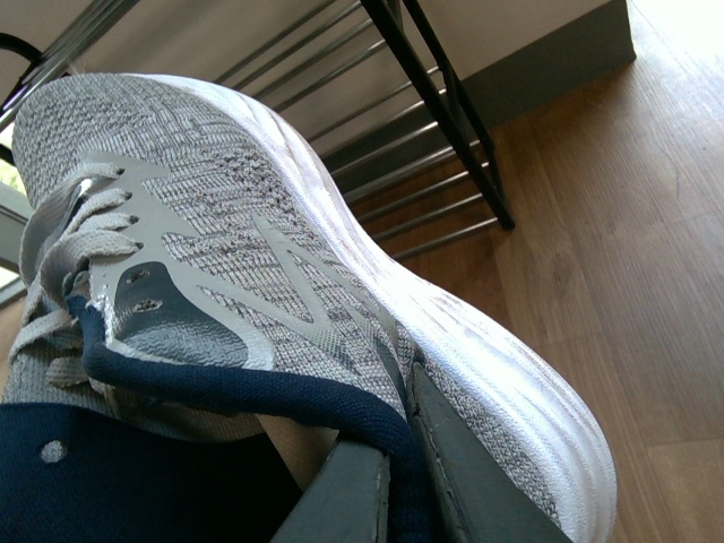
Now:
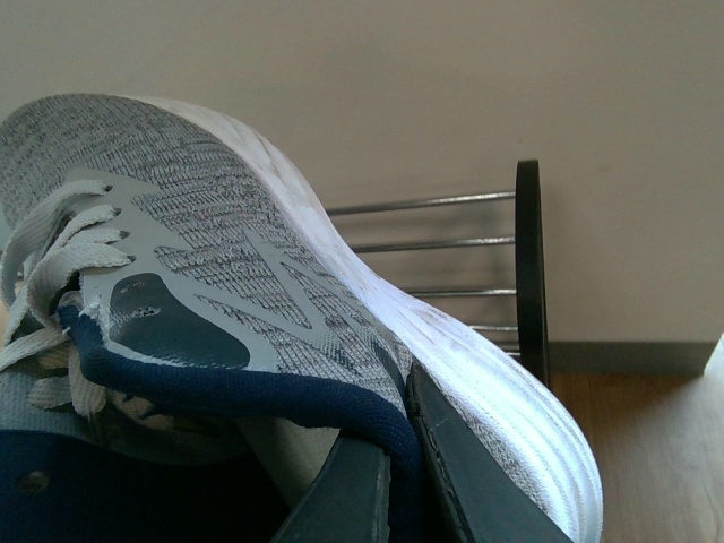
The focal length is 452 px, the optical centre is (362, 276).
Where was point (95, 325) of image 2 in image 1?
on the gripper
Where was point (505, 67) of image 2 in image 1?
out of view
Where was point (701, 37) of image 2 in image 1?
out of view
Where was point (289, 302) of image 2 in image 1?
moved
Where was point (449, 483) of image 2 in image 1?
on the gripper
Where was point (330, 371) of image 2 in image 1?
moved
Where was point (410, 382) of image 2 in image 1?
on the gripper
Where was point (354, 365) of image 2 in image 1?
moved
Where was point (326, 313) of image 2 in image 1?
moved
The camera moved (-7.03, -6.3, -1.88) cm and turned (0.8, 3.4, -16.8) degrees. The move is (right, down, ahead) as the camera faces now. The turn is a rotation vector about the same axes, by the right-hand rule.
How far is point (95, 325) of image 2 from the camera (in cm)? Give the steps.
Match in image 1: it moves with the camera, so can't triangulate
Depth ≈ 8.3 cm
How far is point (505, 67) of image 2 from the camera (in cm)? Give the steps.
Match in image 1: out of view, so can't triangulate
Depth ≈ 39.7 cm
